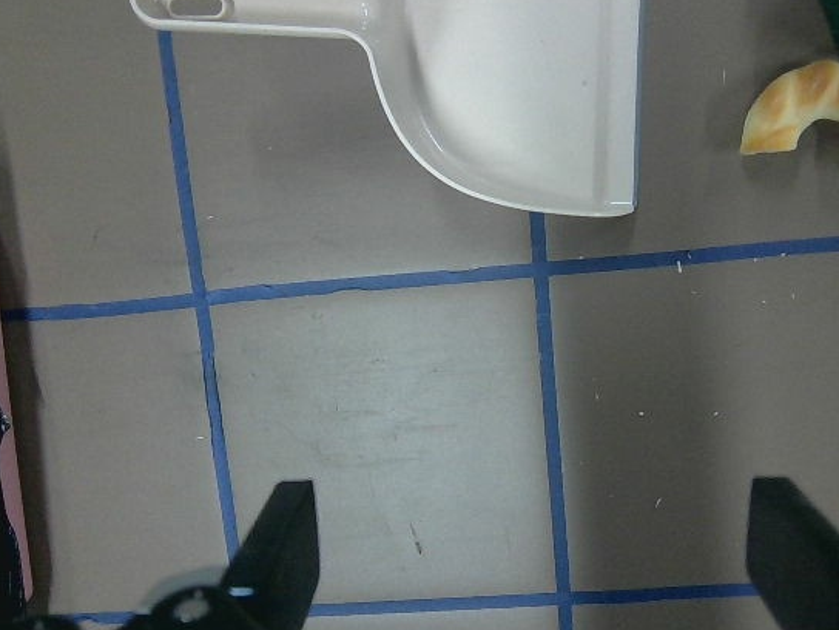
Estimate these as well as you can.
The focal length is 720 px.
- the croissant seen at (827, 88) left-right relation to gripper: Right
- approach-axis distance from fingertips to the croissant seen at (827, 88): 30.6 centimetres
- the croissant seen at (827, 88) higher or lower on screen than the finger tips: Higher
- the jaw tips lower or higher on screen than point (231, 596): Higher
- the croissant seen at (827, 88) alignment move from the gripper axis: Right by 18.9 centimetres; up by 11.2 centimetres
